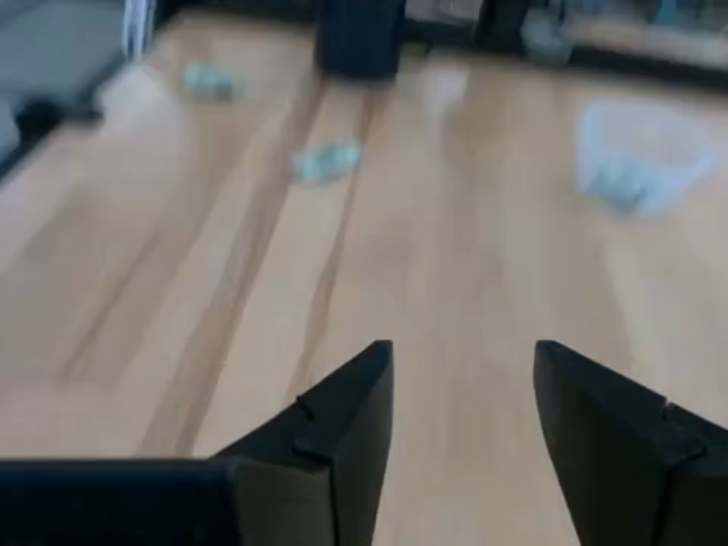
Between the spot at pixel [643, 88] and the spot at pixel [23, 389], the one lying at greater depth is the spot at pixel [643, 88].
From the lens, the spot at pixel [173, 396] is about 250 millimeters away.
From the viewpoint of this photo, the spot at pixel [675, 135] is 396 millimeters away.
